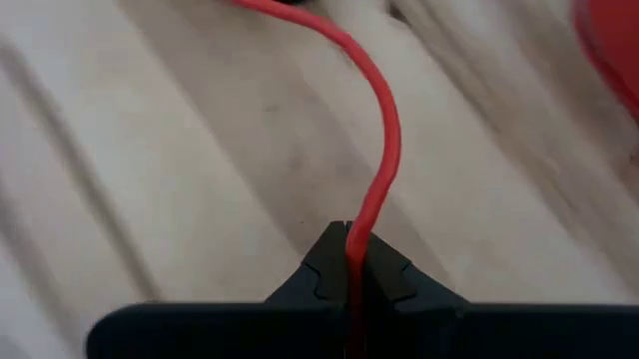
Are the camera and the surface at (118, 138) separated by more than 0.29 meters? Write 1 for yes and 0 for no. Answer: 0
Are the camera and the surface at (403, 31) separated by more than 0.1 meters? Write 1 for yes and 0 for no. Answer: 1
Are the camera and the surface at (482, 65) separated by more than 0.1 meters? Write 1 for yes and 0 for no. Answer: 1
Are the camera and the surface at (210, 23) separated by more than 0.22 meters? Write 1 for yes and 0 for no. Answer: 0
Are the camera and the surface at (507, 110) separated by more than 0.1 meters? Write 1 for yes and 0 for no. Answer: 1
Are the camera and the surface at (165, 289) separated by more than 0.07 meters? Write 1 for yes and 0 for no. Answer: 1
